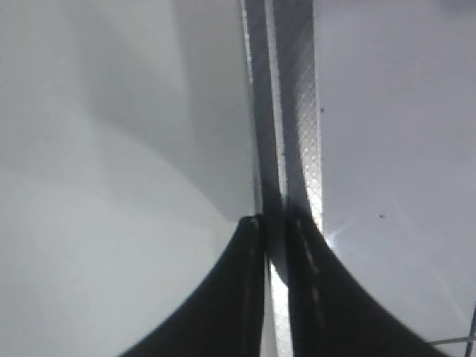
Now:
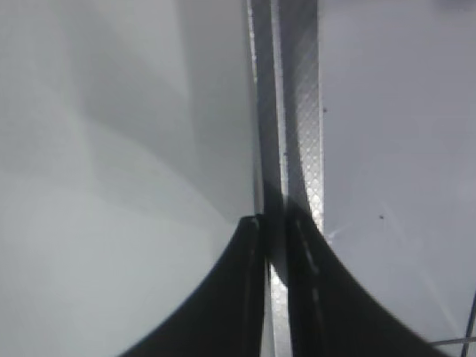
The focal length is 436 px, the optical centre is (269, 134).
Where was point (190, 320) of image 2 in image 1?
on the gripper
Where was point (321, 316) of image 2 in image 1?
on the gripper
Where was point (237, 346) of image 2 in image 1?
on the gripper
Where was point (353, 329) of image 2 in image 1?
on the gripper
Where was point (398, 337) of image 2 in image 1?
on the gripper
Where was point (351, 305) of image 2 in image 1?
on the gripper
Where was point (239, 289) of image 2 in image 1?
on the gripper
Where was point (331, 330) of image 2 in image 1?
on the gripper
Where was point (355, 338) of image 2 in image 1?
on the gripper
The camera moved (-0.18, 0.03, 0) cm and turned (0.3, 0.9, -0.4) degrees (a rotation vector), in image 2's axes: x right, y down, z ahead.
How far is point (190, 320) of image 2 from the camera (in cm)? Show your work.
Match in image 1: it moves with the camera, so can't triangulate
Depth: about 7.2 cm
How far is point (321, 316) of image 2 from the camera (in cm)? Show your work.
Match in image 1: it moves with the camera, so can't triangulate
Depth: about 7.3 cm
